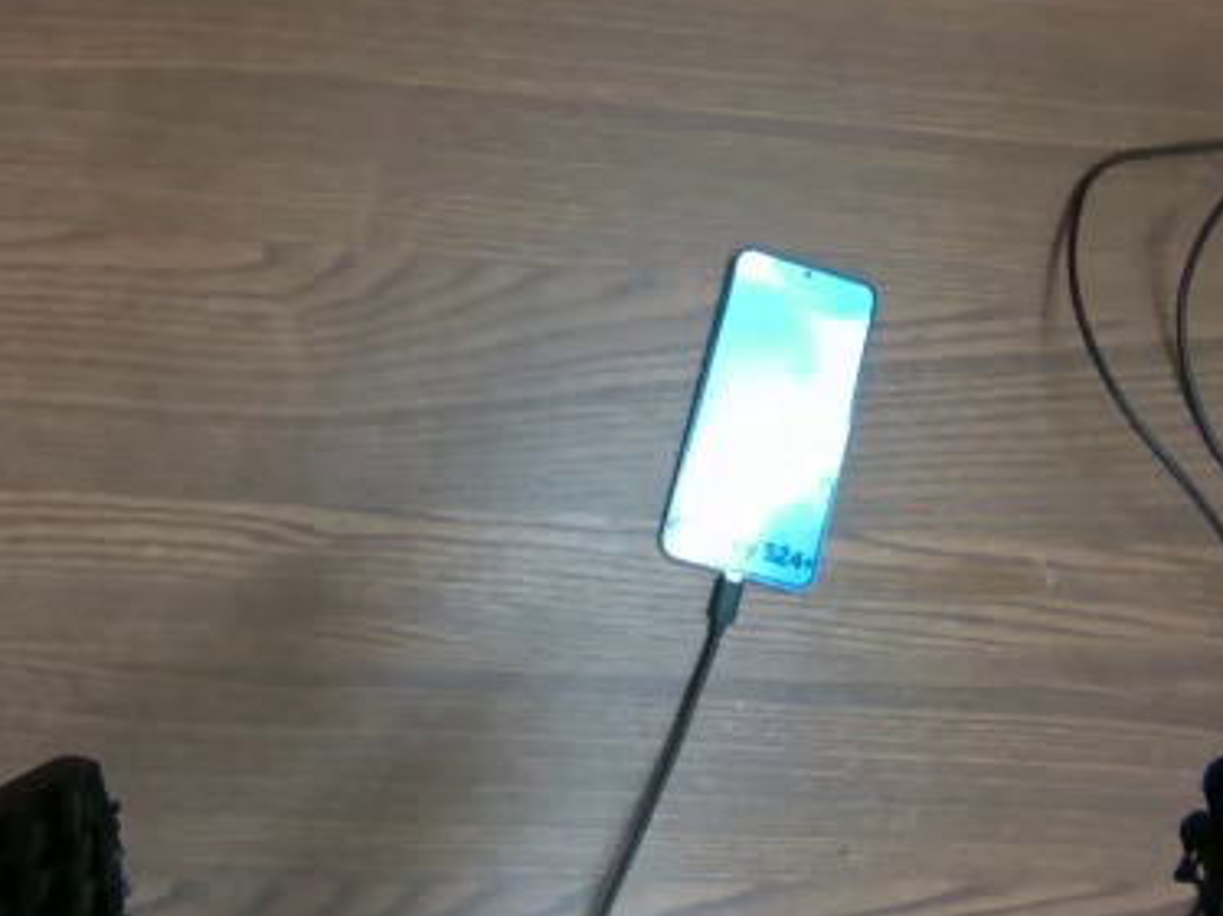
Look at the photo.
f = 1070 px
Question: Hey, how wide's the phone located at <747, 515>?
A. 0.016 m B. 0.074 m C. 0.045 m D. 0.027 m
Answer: B. 0.074 m

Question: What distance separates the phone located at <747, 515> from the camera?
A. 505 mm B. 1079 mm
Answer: A. 505 mm

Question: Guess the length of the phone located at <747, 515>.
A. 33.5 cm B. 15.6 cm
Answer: B. 15.6 cm

